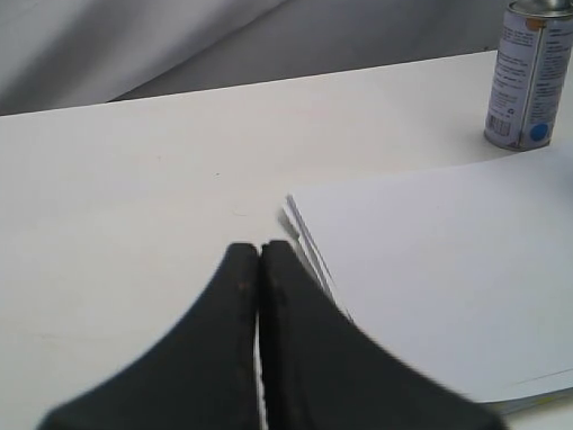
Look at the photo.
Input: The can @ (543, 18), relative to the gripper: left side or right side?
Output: right
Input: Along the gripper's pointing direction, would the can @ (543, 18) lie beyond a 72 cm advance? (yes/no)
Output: no
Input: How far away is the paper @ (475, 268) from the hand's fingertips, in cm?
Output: 31.7
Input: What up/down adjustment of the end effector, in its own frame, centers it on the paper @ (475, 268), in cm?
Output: 14.0 down
